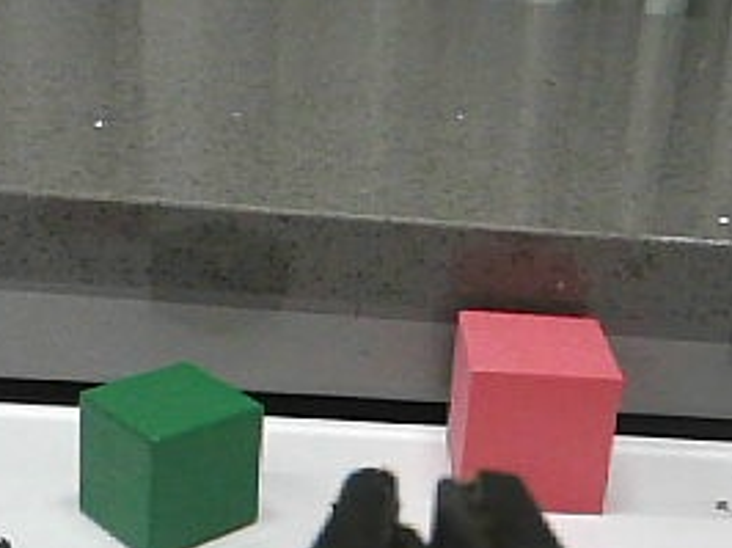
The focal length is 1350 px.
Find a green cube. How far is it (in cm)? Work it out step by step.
Position in the image: (166, 436)
Edges: (81, 461), (260, 461)
Apparent span = 260 - 81 = 179 px
Physical span: about 6.4 cm
Depth = focal length * physical span / apparent span = 1350 * 6.4 / 179 = 48.3 cm
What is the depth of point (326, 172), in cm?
61.6
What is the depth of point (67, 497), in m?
0.511
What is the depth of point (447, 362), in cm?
59.4
